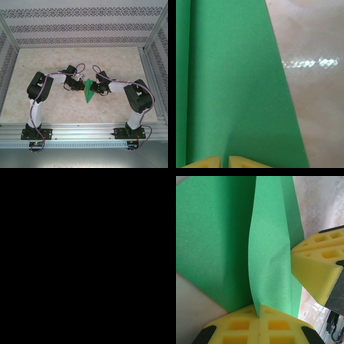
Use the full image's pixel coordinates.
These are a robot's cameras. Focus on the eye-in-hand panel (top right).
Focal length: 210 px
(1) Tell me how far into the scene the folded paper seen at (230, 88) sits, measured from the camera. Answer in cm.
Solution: 8.6 centimetres
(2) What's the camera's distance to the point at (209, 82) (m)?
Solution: 0.089 metres
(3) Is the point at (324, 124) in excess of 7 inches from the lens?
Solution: no
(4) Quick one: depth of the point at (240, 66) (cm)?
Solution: 8.3 centimetres
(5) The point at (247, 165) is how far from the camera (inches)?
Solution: 3.2 inches
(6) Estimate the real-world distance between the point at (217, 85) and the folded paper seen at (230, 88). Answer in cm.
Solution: 0.6 centimetres
